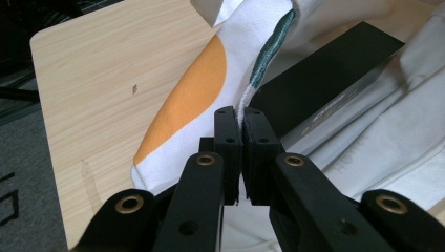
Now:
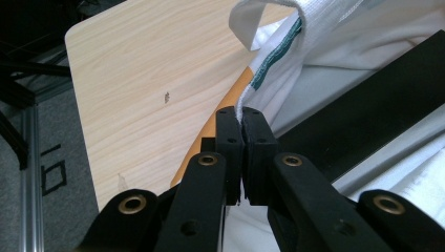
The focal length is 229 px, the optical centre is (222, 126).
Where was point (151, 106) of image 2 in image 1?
[119, 97]
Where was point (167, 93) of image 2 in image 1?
[135, 86]
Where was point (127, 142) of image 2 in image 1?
[93, 130]
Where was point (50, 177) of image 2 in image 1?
[0, 210]
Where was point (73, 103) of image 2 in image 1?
[34, 128]
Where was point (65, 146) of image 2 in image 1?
[20, 174]
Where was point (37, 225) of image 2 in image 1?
out of view
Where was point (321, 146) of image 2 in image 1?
[276, 105]
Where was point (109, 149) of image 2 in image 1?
[73, 138]
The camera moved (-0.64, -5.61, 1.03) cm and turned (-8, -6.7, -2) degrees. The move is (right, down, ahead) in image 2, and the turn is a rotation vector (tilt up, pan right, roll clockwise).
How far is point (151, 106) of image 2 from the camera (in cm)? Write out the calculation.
In image 1: (119, 97)
Lens distortion: small
Corrected for the turn = (119, 97) rotated by (8, 6.7, 2) degrees = (149, 63)
Disparity in y = 63 - 106 = -43 px
Pixels from centre = 63 - 126 = -63 px
Depth = (focal length * move down - pixels from centre * move ahead) / disparity = (229 * (-5.61) - (-63) * 1.03) / (-43) = (-1284.69 - (-64.89)) / (-43) = -1219.8 / (-43) = 28.4 cm
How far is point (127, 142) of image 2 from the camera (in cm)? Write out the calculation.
In image 1: (93, 130)
Lens distortion: small
Corrected for the turn = (93, 130) rotated by (8, 6.7, 2) degrees = (126, 95)
Disparity in y = 95 - 142 = -47 px
Pixels from centre = 95 - 126 = -31 px
Depth = (focal length * move down - pixels from centre * move ahead) / disparity = (229 * (-5.61) - (-31) * 1.03) / (-47) = (-1284.69 - (-31.93)) / (-47) = -1252.76 / (-47) = 26.7 cm
